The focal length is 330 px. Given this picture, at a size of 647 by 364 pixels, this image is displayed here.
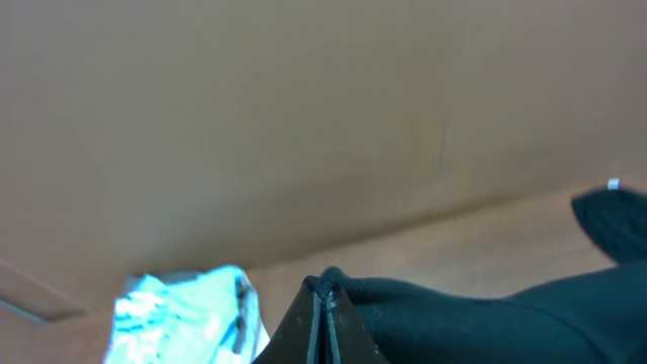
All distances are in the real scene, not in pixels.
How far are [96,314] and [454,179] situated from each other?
849 millimetres

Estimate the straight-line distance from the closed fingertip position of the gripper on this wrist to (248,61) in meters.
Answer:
0.40

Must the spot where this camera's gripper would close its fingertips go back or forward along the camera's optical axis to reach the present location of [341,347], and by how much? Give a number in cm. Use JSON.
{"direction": "back", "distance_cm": 3.5}

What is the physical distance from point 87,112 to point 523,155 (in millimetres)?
805

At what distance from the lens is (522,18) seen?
0.50m

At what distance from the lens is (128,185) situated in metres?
0.52

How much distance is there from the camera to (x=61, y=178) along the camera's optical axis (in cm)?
47.8

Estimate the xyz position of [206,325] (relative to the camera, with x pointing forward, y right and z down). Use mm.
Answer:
(544, -197, 237)

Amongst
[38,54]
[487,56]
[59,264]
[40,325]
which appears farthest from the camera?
[40,325]

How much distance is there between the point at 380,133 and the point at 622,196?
0.67 m

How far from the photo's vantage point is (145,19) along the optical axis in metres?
0.37

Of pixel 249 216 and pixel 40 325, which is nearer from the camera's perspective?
pixel 249 216

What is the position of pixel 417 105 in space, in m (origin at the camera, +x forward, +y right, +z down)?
(0.560, 0.157, -0.131)

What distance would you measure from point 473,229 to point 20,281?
950 millimetres

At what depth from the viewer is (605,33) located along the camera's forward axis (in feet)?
1.81

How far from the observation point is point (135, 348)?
1.728 ft

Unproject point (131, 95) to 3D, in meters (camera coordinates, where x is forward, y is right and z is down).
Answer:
(0.424, -0.251, -0.113)

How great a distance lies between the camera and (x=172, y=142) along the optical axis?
0.48m

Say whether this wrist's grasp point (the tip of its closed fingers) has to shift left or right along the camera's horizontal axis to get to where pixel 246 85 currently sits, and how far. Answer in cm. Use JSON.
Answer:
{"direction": "left", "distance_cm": 10.8}

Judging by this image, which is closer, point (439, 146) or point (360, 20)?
point (360, 20)

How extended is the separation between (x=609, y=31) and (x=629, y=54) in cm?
8.8

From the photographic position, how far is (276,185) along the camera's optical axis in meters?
0.60

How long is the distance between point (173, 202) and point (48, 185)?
173mm

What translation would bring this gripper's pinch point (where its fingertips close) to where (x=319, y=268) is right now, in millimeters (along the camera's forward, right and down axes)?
(657, -10, 162)

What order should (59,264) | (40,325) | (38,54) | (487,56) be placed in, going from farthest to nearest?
(40,325) > (59,264) > (487,56) > (38,54)

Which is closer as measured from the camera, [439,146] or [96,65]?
[96,65]

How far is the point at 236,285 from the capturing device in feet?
2.01
